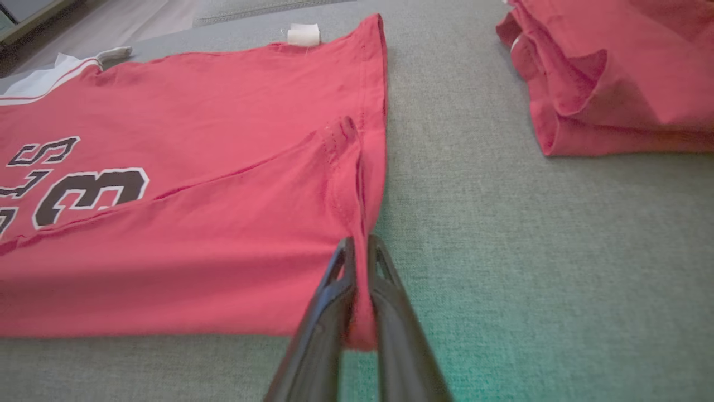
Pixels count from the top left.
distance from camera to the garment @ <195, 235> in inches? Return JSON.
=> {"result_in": 5}
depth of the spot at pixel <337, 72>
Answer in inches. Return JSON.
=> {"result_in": 7}
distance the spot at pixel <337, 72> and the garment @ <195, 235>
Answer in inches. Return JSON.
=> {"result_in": 5}
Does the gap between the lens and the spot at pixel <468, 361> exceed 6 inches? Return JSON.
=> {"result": false}
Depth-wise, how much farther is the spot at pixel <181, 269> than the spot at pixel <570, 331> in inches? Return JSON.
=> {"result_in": 1}
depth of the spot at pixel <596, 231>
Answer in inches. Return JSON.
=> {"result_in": 5}
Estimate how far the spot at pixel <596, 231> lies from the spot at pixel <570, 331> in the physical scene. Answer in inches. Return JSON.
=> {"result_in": 2}
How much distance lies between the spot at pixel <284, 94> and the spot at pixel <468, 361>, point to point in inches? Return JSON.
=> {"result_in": 7}
